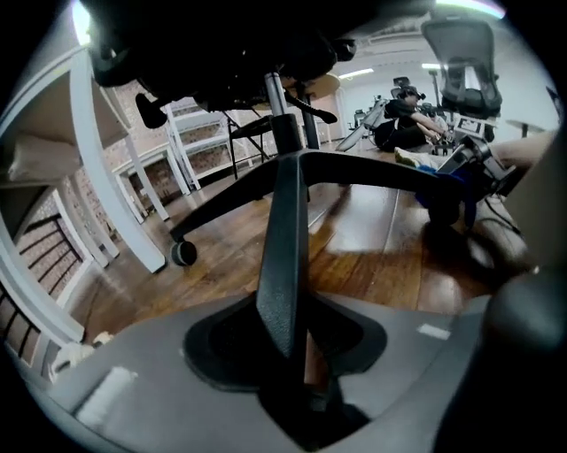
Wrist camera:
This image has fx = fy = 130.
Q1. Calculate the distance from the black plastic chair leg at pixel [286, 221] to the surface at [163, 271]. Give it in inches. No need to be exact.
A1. roughly 17 in

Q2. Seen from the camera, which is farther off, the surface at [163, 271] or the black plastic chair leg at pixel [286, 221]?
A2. the surface at [163, 271]

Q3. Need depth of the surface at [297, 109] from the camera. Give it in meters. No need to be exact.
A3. roughly 3.08 m

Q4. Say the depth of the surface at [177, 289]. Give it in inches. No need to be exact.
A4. roughly 9 in

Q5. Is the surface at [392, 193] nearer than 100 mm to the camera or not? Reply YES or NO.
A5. NO

